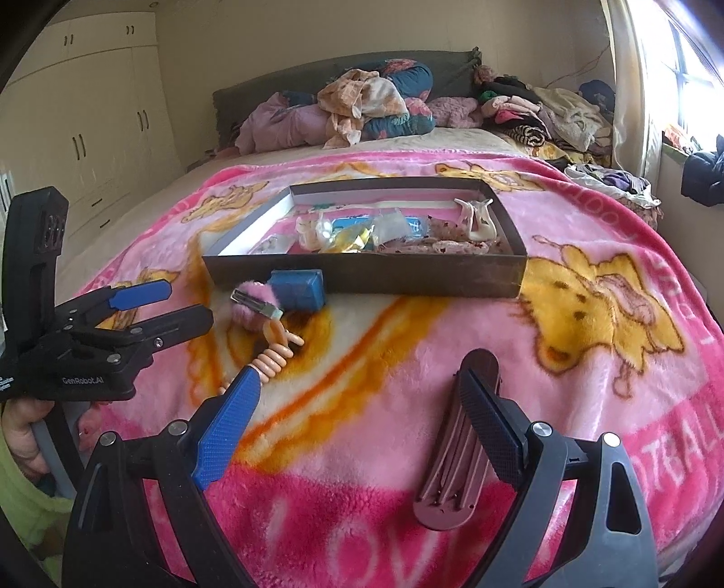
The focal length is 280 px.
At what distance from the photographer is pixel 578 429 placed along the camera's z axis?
4.04 inches

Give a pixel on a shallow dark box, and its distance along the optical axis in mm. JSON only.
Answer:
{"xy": [362, 271], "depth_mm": 217}

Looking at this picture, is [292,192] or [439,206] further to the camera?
[292,192]

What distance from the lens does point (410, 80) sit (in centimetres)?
104.2

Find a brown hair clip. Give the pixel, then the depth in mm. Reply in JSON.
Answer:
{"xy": [457, 447], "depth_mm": 125}

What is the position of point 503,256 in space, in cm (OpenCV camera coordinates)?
(10.5, -3.0, 18.2)

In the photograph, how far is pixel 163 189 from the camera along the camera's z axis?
46.79 inches

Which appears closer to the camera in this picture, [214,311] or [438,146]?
[214,311]

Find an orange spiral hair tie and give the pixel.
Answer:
(271, 359)

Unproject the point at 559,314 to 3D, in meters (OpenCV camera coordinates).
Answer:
(0.158, 0.014, 0.179)

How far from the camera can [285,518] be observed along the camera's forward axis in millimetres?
107

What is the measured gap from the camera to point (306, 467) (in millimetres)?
131

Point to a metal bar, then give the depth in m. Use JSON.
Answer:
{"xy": [255, 305], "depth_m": 0.195}

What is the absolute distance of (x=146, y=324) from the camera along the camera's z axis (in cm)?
11.2

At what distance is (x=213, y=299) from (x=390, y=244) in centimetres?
18.7

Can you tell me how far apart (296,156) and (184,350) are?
3.356 ft

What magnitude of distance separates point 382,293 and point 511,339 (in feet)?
0.356

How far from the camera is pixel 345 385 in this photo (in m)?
0.174

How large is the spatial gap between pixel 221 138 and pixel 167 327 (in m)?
2.513

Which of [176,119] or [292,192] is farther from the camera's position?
[176,119]

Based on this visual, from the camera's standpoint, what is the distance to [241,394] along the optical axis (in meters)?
0.096

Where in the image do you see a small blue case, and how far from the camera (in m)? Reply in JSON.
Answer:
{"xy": [297, 289], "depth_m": 0.210}
